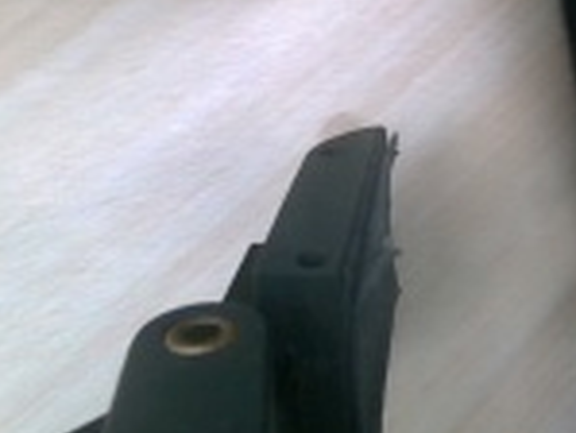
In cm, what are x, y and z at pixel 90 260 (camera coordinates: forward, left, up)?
(12.8, 2.7, -0.6)

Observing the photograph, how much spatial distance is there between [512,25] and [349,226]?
69 mm

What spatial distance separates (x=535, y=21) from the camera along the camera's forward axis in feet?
0.444

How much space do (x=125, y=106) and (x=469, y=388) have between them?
0.067 meters

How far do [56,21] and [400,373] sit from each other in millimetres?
74

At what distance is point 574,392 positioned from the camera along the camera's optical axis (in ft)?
0.417

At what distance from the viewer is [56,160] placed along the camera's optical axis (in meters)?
0.129

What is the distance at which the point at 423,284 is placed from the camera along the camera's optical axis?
129mm

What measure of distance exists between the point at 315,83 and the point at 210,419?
0.077 metres

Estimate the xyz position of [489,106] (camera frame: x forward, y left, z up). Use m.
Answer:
(0.133, -0.033, 0.018)

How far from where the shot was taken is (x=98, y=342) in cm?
12.6

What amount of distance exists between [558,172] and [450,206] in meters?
0.019

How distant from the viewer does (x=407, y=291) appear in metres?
0.128

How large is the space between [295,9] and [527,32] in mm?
39

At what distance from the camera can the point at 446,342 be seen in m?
0.128

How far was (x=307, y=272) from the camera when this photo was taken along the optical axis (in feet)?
0.250

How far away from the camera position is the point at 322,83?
0.132 metres

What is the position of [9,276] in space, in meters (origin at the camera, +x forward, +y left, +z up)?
(0.127, 0.038, -0.008)
